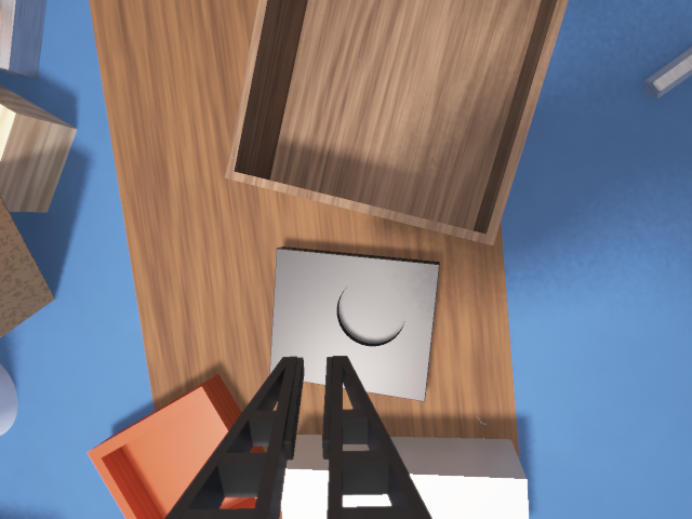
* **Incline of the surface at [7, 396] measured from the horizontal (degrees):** 90 deg
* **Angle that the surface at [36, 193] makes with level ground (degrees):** 90 deg
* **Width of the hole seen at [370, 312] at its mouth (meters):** 0.035 metres
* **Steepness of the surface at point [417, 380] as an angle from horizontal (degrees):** 0 deg
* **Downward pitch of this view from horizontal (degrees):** 77 deg
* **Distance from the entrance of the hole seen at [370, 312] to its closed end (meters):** 0.005 metres
